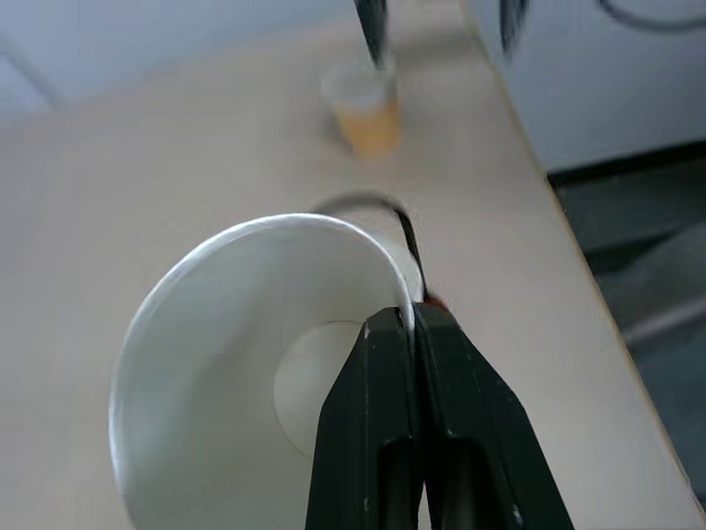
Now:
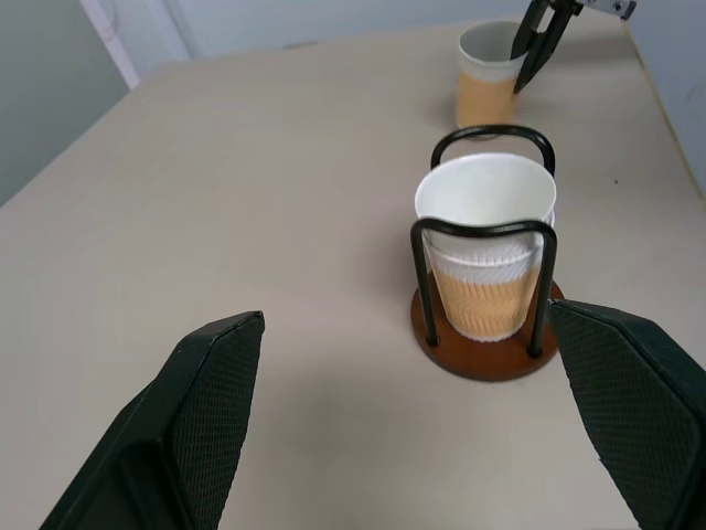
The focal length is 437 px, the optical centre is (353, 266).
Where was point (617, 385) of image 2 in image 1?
on the gripper
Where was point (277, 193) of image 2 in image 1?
[177, 252]
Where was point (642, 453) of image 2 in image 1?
on the gripper
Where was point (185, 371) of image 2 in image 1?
on the gripper
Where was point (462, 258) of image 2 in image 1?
hidden
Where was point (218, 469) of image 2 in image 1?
on the gripper
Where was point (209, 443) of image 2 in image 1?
on the gripper
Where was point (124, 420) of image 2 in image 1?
on the gripper
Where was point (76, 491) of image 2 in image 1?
on the gripper
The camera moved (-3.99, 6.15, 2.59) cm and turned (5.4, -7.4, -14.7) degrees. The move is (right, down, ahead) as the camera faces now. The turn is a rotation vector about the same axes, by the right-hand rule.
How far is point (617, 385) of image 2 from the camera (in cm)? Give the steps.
Same point in image 1: it moves with the camera, so can't triangulate
Depth by eye ≈ 7.6 cm
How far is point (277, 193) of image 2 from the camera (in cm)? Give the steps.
Same point in image 1: (177, 252)
Lens distortion: small
With the camera's turn undone = (177, 252) rotated by (-5.4, 7.4, 14.7) degrees = (243, 257)
Disparity in y = 257 - 193 = 64 px
Pixels from centre = 257 - 266 = -9 px
Depth = (focal length · move down - pixels from centre · move ahead) / disparity = (437 · 6.15 - (-9) · 2.59) / 64 = (2687.55 - (-23.31)) / 64 = 2710.86 / 64 = 42.4 cm
